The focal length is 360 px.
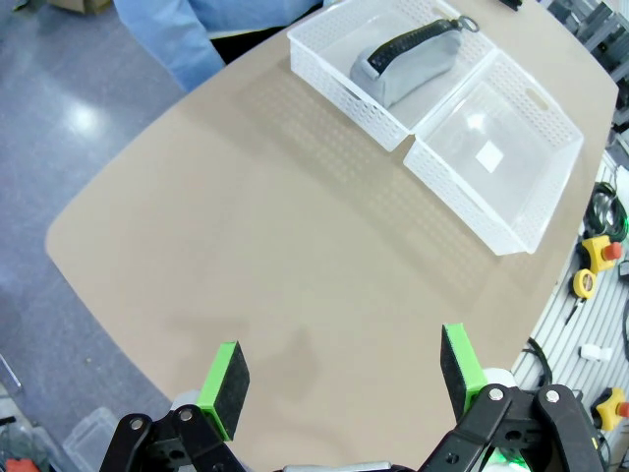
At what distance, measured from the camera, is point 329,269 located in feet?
1.404

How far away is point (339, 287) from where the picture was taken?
42.5 centimetres

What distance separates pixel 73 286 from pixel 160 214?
5.80 inches

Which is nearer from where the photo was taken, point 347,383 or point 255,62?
point 347,383

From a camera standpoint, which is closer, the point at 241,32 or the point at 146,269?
the point at 146,269

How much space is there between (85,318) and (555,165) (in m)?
1.500

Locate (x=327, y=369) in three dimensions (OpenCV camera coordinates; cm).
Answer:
(1.3, 14.9, 40.0)

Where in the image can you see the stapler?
(508, 3)

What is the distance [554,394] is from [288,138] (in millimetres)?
432

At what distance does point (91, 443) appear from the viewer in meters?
1.020

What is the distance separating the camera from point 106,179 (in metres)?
0.407

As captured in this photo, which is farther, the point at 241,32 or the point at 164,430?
the point at 241,32

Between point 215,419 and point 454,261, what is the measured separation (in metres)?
0.414

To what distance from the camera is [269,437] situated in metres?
0.370

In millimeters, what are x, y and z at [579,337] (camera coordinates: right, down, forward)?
(580, 212, 618)

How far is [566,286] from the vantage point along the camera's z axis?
64.1 cm

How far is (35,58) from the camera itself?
4.484 feet

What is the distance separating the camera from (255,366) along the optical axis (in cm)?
38.7
